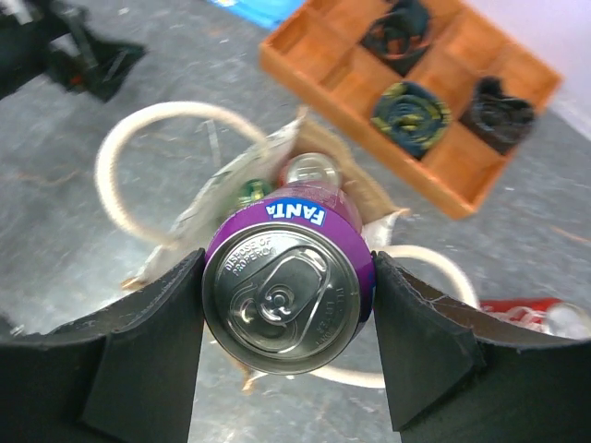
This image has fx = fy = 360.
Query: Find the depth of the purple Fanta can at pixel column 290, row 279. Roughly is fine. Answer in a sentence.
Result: The purple Fanta can at pixel column 290, row 279 is at a depth of 5in.
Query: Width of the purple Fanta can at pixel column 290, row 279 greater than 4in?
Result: no
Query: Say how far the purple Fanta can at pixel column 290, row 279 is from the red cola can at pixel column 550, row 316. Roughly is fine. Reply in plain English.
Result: Straight-line distance, the purple Fanta can at pixel column 290, row 279 to the red cola can at pixel column 550, row 316: 14in.
